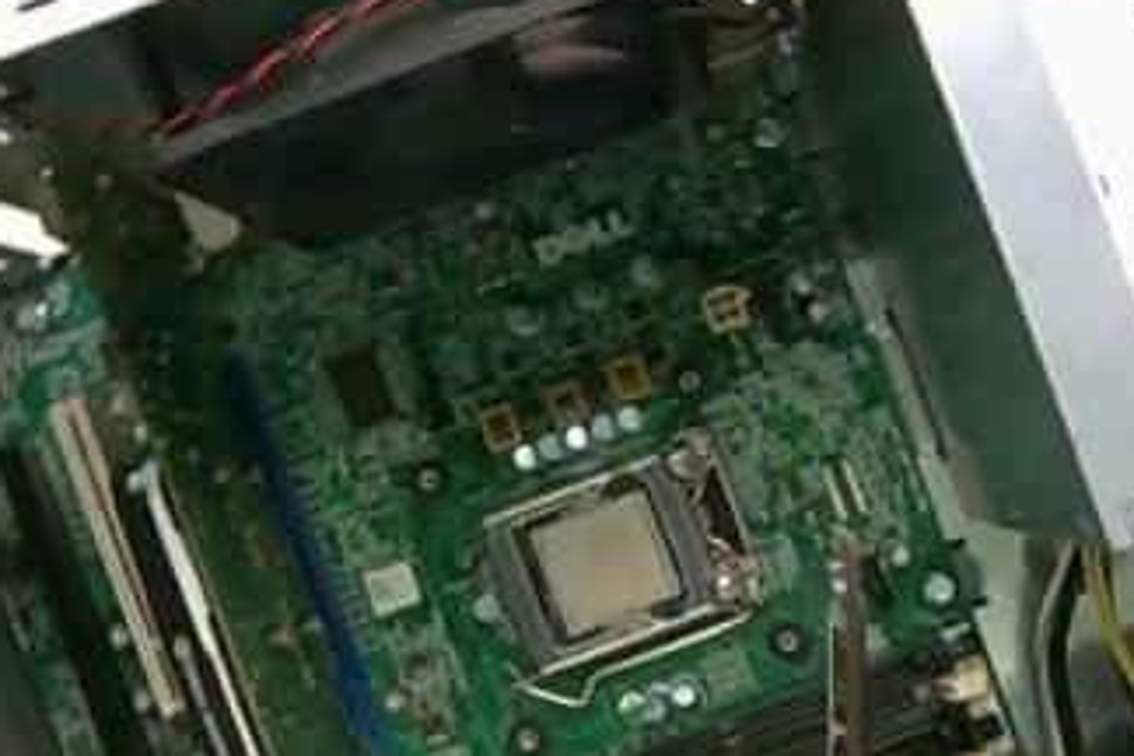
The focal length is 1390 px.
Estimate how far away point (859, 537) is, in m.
0.38
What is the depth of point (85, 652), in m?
0.37
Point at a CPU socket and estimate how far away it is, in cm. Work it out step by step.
Location: (628, 561)
Endpoints: (502, 608), (735, 520)
Apparent size = √((735 − 502)² + (608 − 520)²) = 249 px
Physical size ≈ 6.6 cm
Depth = focal length × physical size ÷ apparent size = 1390 × 6.6 ÷ 249 = 36.8 cm
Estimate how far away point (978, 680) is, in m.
0.36
